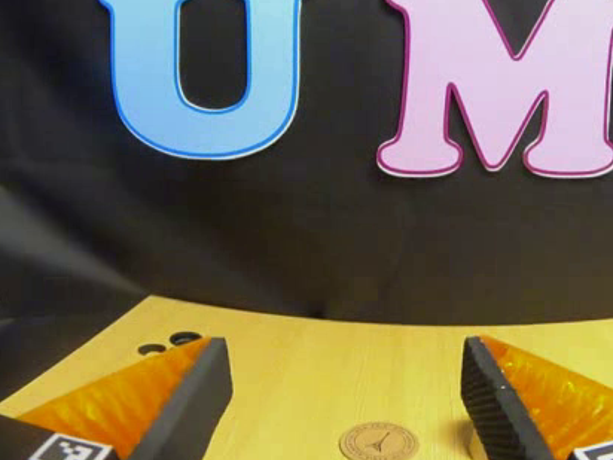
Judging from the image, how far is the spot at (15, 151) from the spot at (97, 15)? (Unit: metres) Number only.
0.298
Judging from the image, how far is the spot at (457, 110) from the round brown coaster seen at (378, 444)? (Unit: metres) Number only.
0.497
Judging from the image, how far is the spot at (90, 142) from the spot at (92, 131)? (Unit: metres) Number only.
0.020
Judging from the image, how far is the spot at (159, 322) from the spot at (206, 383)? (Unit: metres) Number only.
0.672
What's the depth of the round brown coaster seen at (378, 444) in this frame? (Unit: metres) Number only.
0.517
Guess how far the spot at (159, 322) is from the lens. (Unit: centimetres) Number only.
76.1
